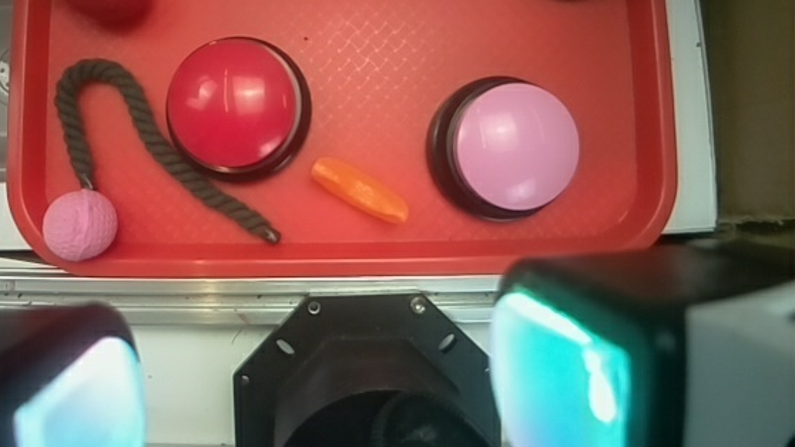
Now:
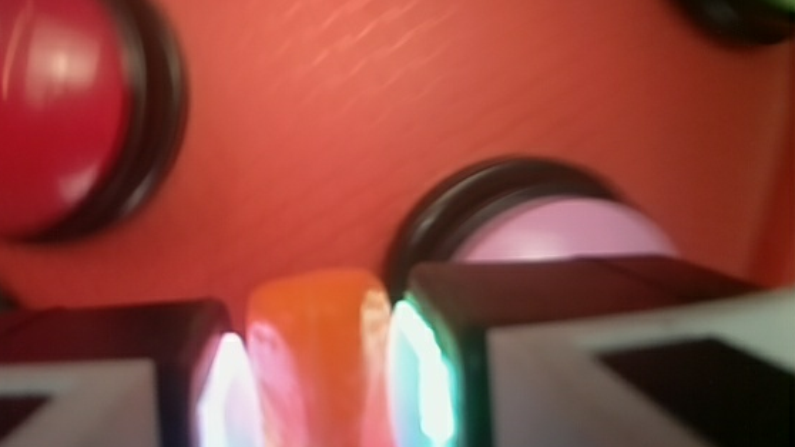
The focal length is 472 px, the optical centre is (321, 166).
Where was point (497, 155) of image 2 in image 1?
[465, 85]
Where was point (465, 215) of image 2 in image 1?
[454, 110]
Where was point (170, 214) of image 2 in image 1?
[314, 154]
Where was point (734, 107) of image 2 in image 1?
[588, 27]
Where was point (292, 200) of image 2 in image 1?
[371, 132]
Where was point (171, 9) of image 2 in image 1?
[291, 57]
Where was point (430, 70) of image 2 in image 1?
[420, 53]
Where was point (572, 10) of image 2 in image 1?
[480, 6]
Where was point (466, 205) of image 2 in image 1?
[454, 106]
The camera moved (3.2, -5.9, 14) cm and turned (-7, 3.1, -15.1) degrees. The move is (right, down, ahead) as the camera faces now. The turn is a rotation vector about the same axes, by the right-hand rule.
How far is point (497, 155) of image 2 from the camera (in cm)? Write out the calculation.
Match in image 1: (465, 85)
Lens distortion: small
With the camera's turn undone = (465, 85) rotated by (7, -3.1, 15.1) degrees = (465, 64)
Shift in y = 64 − 155 = -91 px
Pixels from centre = 64 − 166 = -102 px
Depth = (focal length × move down − pixels from centre × move ahead) ÷ shift = (472 × (-5.9) − (-102) × 14) ÷ (-91) = (-2784.8 − (-1428)) ÷ (-91) = -1356.8 ÷ (-91) = 14.9 cm
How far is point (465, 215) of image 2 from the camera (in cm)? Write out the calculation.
Match in image 1: (454, 110)
Lens distortion: small
With the camera's turn undone = (454, 110) rotated by (7, -3.1, 15.1) degrees = (447, 86)
Shift in y = 86 − 215 = -129 px
Pixels from centre = 86 − 166 = -80 px
Depth = (focal length × move down − pixels from centre × move ahead) ÷ shift = (472 × (-5.9) − (-80) × 14) ÷ (-129) = (-2784.8 − (-1120)) ÷ (-129) = -1664.8 ÷ (-129) = 12.9 cm
